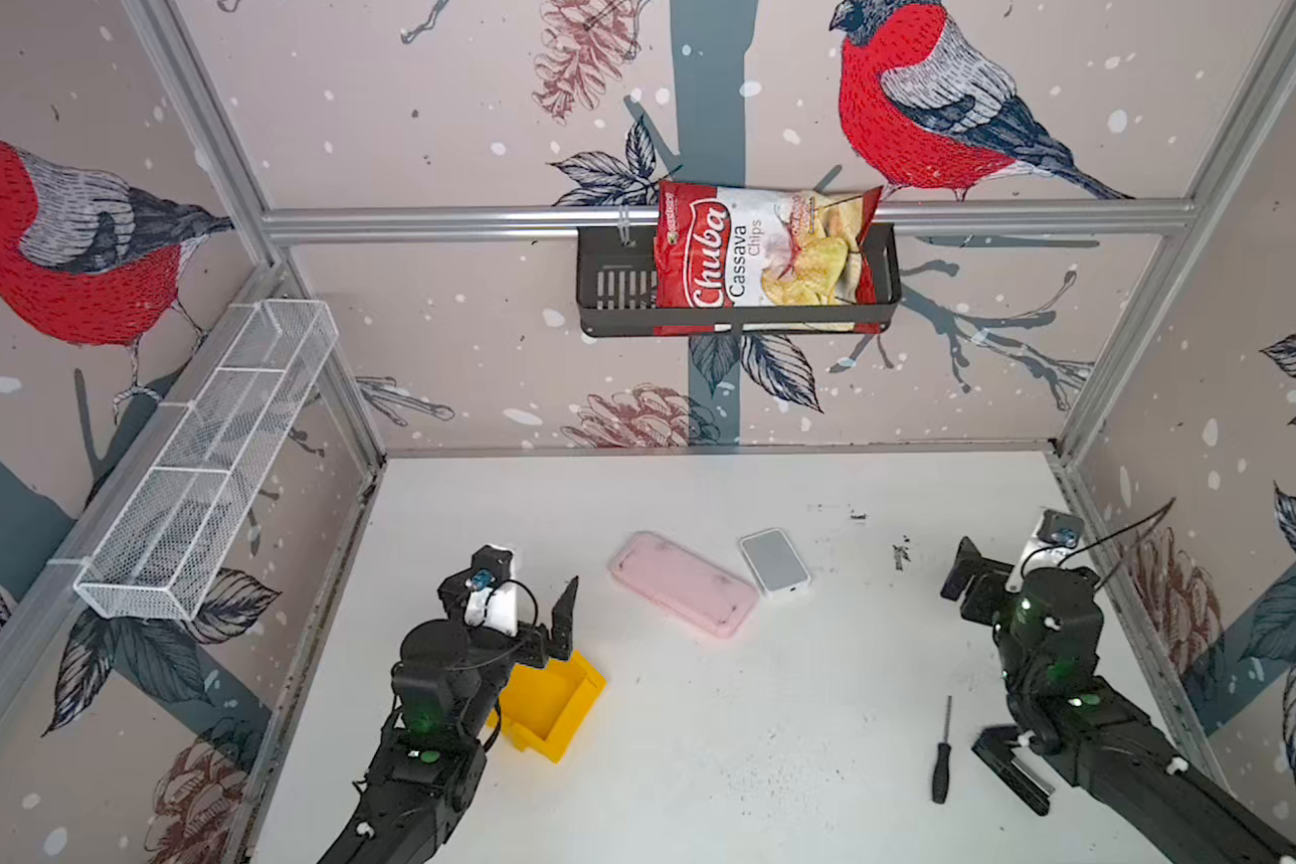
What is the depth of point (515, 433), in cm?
125.0
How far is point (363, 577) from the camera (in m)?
1.088
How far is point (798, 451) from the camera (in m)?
1.269
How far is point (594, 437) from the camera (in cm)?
125.6
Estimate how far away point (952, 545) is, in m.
1.108
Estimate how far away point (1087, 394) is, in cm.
118.9
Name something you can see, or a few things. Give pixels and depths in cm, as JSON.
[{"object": "small grey white box", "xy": [775, 565], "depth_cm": 106.2}]
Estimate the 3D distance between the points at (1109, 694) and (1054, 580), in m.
0.106
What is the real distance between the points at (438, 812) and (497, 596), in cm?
18.8
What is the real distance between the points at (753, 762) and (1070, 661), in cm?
40.3
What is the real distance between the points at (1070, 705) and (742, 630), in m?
0.462
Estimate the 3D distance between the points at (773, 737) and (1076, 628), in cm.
41.5
